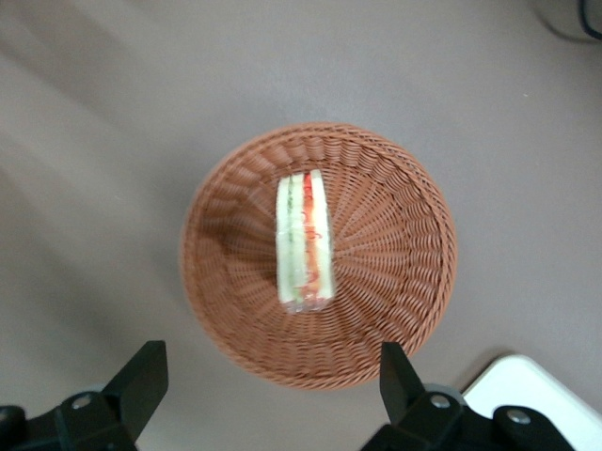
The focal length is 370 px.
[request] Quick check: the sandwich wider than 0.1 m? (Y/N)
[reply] N.
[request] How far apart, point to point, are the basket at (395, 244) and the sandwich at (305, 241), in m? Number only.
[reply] 0.133
